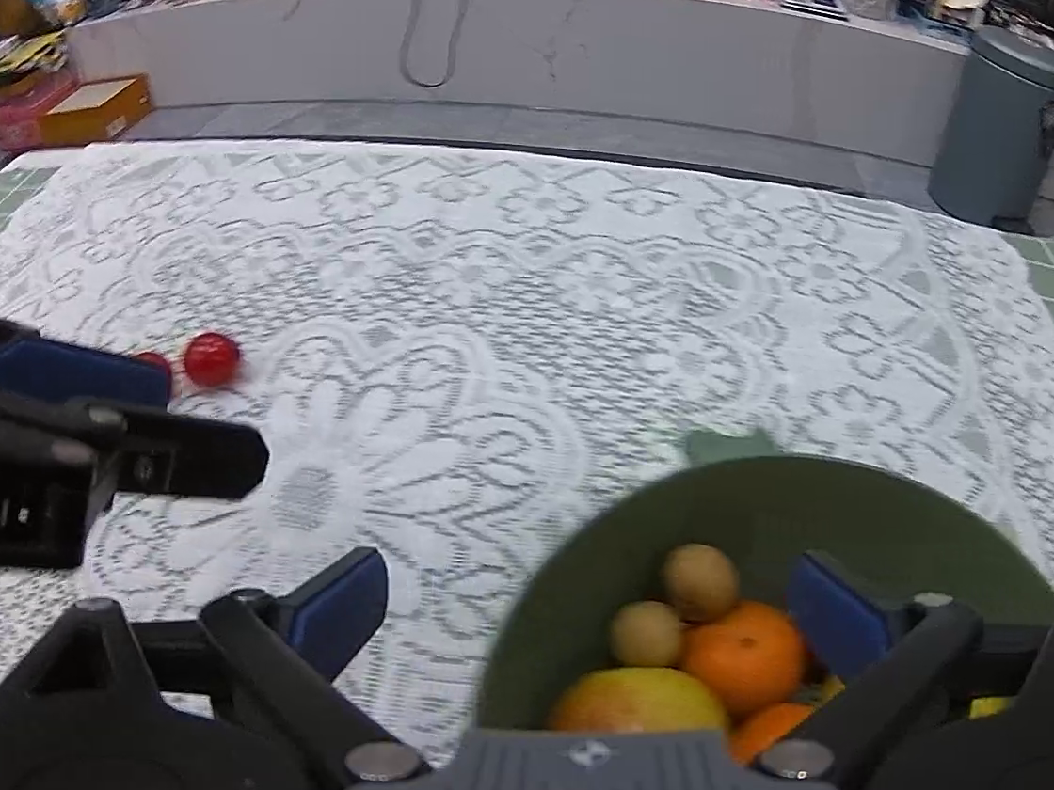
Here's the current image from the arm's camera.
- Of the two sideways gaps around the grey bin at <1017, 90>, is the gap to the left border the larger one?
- Yes.
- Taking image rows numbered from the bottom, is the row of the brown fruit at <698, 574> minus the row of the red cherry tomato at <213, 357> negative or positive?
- Negative.
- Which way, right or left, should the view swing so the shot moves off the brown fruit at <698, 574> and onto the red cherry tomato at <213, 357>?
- Left.
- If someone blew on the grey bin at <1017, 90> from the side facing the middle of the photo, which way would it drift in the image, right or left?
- Right.
